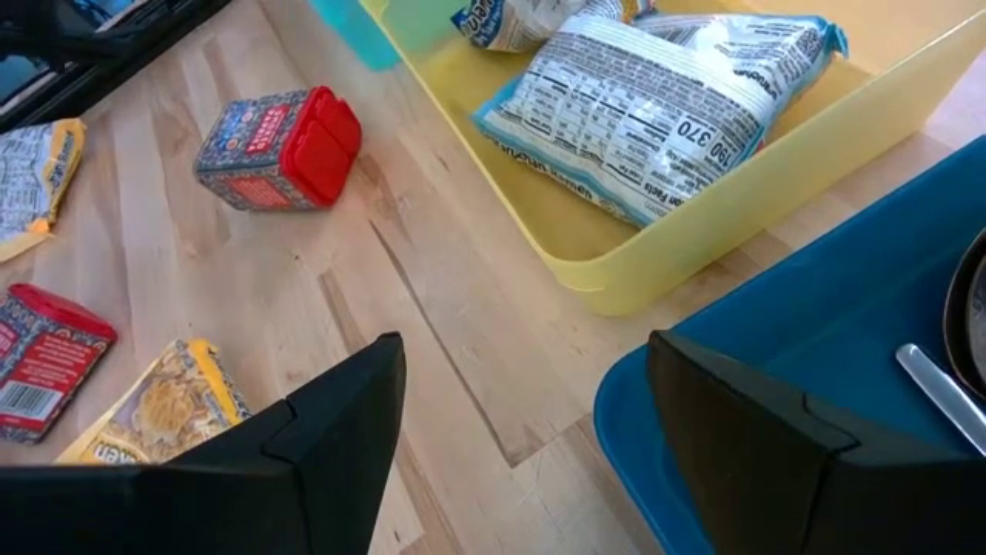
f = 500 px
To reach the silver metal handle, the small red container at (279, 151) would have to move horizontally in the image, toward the right.
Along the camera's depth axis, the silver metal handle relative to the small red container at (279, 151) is closer.
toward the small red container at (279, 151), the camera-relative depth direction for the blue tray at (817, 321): farther
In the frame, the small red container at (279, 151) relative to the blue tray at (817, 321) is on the left.
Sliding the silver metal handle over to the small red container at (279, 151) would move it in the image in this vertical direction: up.
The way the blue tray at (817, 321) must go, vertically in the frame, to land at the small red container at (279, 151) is up.
